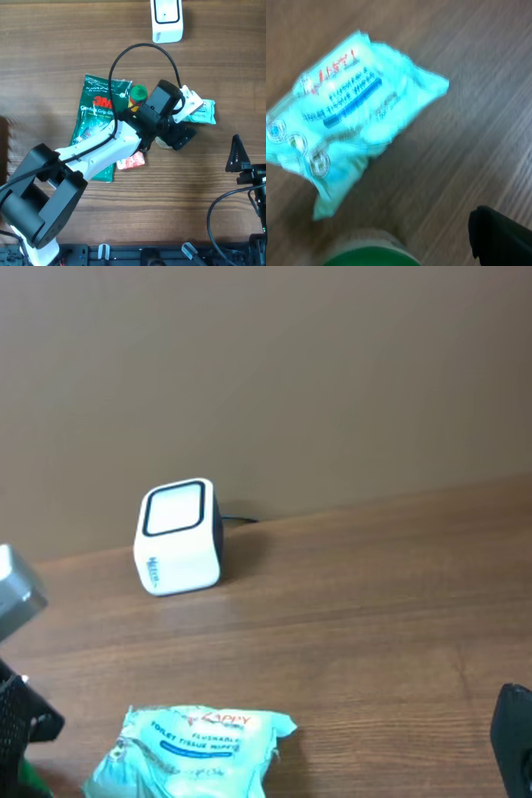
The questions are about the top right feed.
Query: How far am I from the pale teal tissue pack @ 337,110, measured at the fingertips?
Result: It's 0.073 m.
